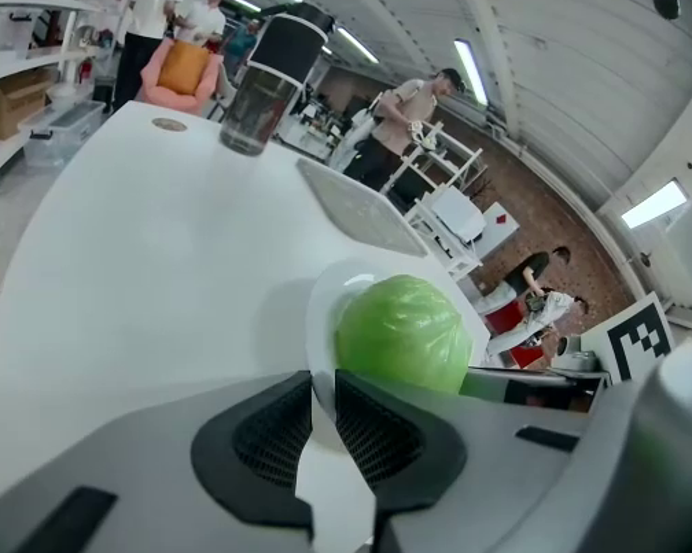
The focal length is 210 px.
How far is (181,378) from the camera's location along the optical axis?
0.285 feet

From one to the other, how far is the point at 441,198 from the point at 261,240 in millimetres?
1651

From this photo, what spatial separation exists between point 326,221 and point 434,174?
434.8 cm

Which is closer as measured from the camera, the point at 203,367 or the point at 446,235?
the point at 203,367

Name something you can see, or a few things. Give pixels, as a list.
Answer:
- cabbage (402,334)

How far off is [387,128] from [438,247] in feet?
3.88

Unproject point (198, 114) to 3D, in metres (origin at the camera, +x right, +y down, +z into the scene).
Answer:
(-1.197, -1.352, 1.184)

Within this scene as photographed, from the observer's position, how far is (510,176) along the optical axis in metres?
2.95

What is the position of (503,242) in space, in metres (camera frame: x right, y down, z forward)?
(2.379, -0.487, 2.767)

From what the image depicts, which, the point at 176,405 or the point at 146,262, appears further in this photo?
the point at 146,262

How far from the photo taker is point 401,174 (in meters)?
3.55

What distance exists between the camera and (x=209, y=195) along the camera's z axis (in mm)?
183

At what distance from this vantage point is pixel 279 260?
0.19 m

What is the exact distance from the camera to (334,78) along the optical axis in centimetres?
486.3

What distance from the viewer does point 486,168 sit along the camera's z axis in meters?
3.16

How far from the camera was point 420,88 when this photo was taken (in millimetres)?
1357

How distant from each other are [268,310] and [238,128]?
0.951ft
